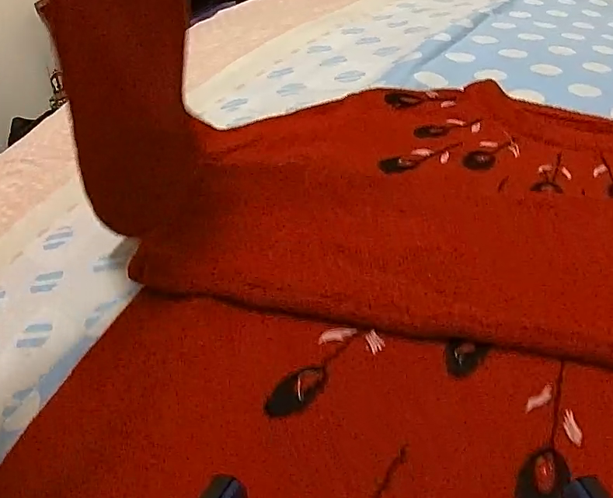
[request] As seen in the photo, which lies farther from the camera: point (273, 203) or the red knitted sweater at pixel (475, 253)?
[reply] point (273, 203)
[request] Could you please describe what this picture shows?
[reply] The picture shows a red sweater decorated with dark, leaf-like motifs and small pink accents, spread on light blue, white and pink fabric, with part of it raised at the upper left.
[request] Which of point (388, 59) and point (423, 415) is at the greater distance from the camera?
[reply] point (388, 59)
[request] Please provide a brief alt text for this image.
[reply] A red knitted sweater with dark and pink embroidery lies partly folded on patterned bedding.
[request] delta depth point (28, 154) vs point (93, 440)?
[reply] 0.342 m
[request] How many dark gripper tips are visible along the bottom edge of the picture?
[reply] Two gripper tips.
[request] Distance from the red knitted sweater at pixel (475, 253) to point (93, 440)?
[reply] 0.191 m
